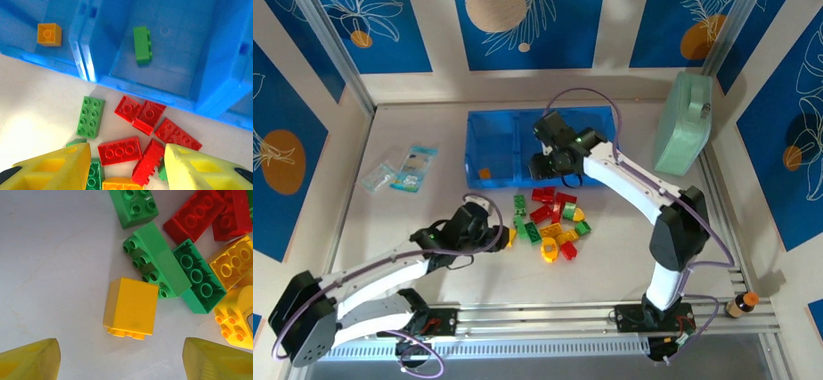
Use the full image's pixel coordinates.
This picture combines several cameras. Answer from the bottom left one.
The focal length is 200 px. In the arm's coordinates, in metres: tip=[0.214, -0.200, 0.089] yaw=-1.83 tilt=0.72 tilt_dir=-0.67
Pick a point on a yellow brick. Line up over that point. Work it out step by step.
Yellow brick: pixel (130, 307)
Where the gripper would land: (92, 334)
Error right in the picture ≈ 0.022 m
Error up in the picture ≈ 0.020 m
Picture right, in the arm's axes = (cos(yaw), sin(yaw)) = (cos(-1.83), sin(-1.83)) = (-0.256, -0.967)
Picture up, in the arm's axes = (-sin(yaw), cos(yaw)) = (0.967, -0.256)
Move = error right * picture right + error up * picture up = 0.022 * (-0.256, -0.967) + 0.020 * (0.967, -0.256) = (0.014, -0.026) m
New position = tip + move = (0.214, -0.200) + (0.014, -0.026) = (0.228, -0.226) m
Length of the move = sqrt(0.014^2 + (-0.026)^2) = 0.030 m
Lined up before moving (within 0.02 m)? 0.030 >= 0.02, so no
